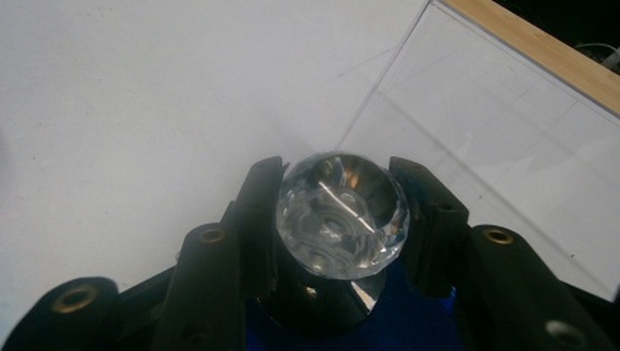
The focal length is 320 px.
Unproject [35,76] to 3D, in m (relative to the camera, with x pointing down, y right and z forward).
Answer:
(-0.059, -0.165, 0.190)

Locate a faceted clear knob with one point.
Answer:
(341, 215)

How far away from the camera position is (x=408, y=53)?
0.247 m

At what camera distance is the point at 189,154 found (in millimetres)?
174

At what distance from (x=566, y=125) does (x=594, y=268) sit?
4.27 inches

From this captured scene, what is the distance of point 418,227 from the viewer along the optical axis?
0.082 m

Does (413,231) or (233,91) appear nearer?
(413,231)

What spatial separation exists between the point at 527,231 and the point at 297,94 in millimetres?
157

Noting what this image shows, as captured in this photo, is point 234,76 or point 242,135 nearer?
point 242,135

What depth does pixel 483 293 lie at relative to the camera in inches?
2.37

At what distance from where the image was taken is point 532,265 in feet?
0.200

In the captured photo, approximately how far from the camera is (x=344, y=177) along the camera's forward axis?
0.307 ft

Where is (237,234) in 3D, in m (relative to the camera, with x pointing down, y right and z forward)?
(0.014, -0.017, 0.073)

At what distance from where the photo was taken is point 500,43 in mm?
271

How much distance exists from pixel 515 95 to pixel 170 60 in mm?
248

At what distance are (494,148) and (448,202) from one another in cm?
15.4

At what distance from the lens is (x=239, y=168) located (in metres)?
0.173

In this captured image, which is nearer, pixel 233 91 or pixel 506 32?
pixel 233 91
